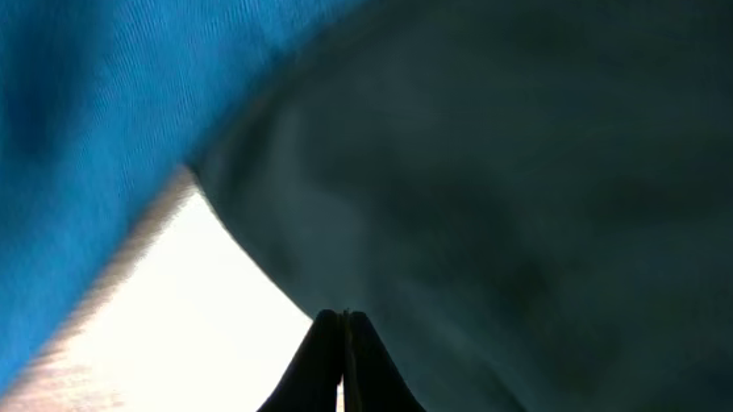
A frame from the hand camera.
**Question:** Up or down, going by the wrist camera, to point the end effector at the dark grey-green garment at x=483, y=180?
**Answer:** up

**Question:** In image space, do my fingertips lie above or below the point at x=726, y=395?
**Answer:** above

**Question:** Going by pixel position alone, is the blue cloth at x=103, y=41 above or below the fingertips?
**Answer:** above

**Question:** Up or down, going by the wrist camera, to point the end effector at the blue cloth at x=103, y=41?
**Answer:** up

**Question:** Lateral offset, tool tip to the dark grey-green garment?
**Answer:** right by 3.9 cm

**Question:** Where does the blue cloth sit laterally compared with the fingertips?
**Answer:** left by 6.9 cm

